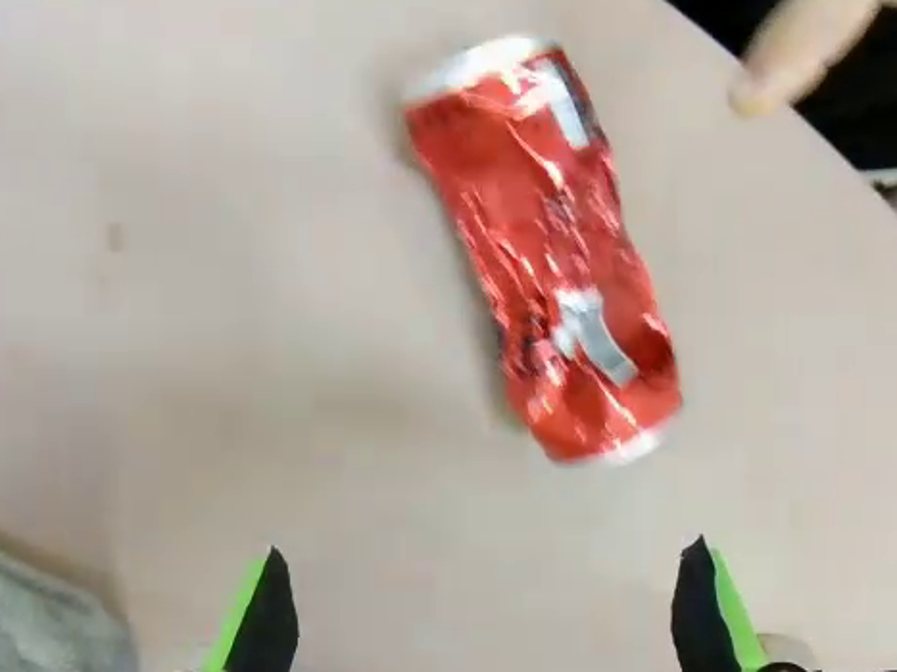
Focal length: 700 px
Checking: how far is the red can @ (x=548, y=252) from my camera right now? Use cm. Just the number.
20.0
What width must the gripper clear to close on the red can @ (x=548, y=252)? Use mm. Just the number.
48
